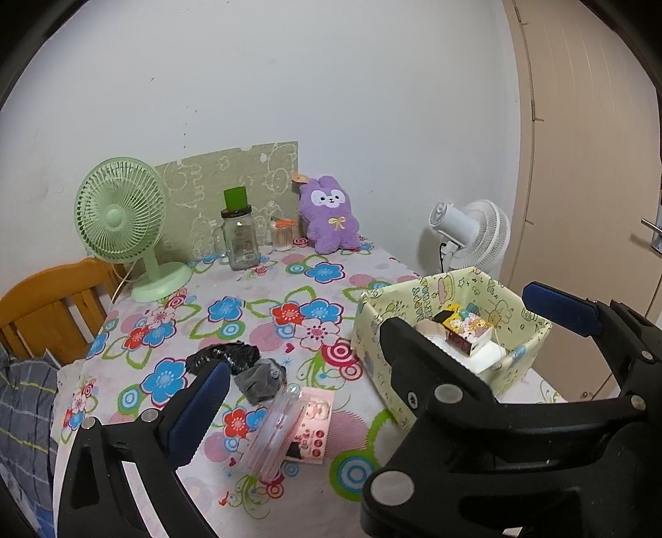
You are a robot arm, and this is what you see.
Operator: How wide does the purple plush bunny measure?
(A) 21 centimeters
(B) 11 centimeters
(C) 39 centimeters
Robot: B
